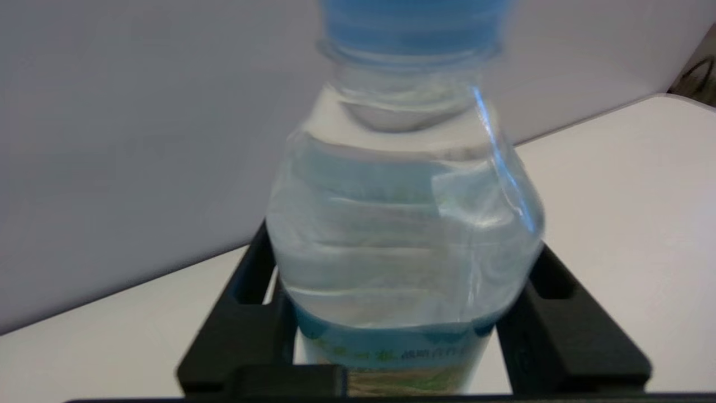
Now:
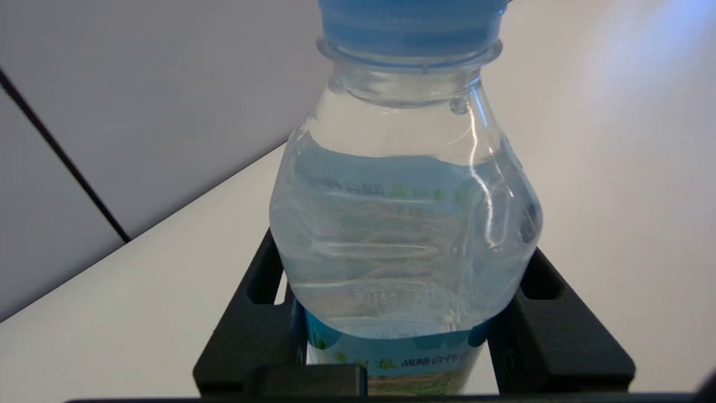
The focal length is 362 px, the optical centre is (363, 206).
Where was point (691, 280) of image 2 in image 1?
out of view
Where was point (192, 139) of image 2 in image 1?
out of view
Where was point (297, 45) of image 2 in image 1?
out of view
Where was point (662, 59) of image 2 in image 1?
out of view
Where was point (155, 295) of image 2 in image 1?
out of view
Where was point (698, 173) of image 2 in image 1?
out of view
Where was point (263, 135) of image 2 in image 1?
out of view
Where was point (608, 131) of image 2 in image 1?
out of view
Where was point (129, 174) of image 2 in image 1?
out of view
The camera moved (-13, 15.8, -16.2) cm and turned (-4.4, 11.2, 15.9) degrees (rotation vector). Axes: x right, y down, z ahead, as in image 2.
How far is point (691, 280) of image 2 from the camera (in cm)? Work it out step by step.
Match in image 1: out of view, so can't triangulate
Estimated depth: about 21.4 cm
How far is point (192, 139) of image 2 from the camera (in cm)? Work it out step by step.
Match in image 1: out of view, so can't triangulate
Estimated depth: about 23.7 cm
